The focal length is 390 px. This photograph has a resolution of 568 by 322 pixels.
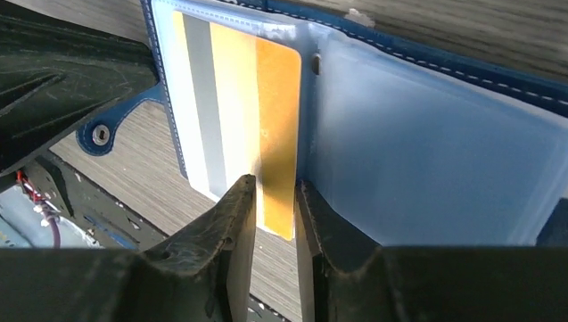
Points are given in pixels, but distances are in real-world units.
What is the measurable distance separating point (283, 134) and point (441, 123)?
0.05 meters

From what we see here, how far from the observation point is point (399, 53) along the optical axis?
0.10 metres

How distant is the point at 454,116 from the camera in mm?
94

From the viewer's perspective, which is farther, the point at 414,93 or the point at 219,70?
the point at 219,70

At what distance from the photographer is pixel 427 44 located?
9.6 centimetres

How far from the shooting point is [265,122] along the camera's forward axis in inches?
5.35

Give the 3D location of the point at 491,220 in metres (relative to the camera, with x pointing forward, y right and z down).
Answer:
(0.101, 0.054, 0.015)

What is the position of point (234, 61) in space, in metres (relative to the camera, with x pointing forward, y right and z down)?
(0.129, -0.017, -0.034)

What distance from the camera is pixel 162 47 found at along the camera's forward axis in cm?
14.9

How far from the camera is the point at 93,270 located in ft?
0.11

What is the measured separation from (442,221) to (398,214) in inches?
0.54

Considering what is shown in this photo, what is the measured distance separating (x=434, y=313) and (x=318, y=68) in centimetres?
9.0

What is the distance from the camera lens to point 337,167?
0.13m

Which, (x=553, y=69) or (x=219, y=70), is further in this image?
(x=219, y=70)

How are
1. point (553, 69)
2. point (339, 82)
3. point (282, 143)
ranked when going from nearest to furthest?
point (553, 69) → point (339, 82) → point (282, 143)

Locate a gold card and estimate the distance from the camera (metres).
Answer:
(276,106), 0.128 metres

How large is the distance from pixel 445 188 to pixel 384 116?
0.084 ft

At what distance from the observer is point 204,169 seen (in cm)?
18.1
